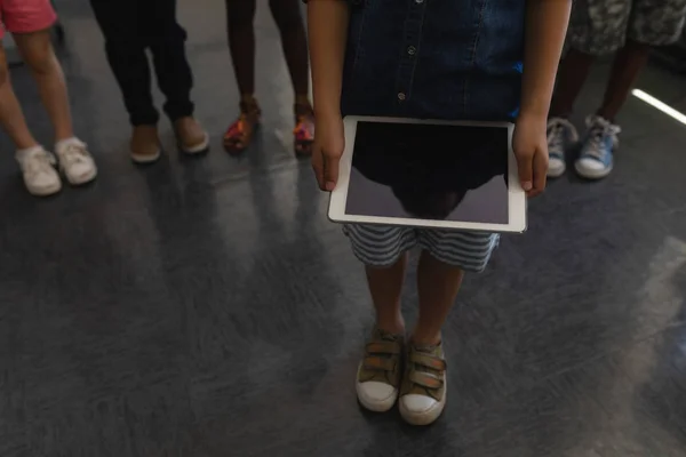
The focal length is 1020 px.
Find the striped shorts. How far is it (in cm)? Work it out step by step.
Location: (425, 239)
Edge pixels: (350, 240), (493, 249)
Apparent size = √((493 − 350)² + (249 − 240)²) = 143 px
True size ≈ 21.0 cm
Depth = focal length × true size ÷ apparent size = 1020 × 21.0 ÷ 143 = 149.8 cm
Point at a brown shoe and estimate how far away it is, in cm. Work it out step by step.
Location: (423, 385)
Edge pixels: (419, 424), (428, 346)
Apparent size = √((428 − 419)² + (424 − 346)²) = 79 px
True size ≈ 12.9 cm
Depth = focal length × true size ÷ apparent size = 1020 × 12.9 ÷ 79 = 166.6 cm
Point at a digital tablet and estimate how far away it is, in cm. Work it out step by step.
Location: (429, 176)
Edge pixels: (340, 167), (518, 183)
Apparent size = √((518 − 340)² + (183 − 167)²) = 179 px
True size ≈ 23.9 cm
Depth = focal length × true size ÷ apparent size = 1020 × 23.9 ÷ 179 = 136.2 cm
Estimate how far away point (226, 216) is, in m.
2.11
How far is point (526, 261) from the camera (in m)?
1.97
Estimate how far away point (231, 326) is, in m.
1.85
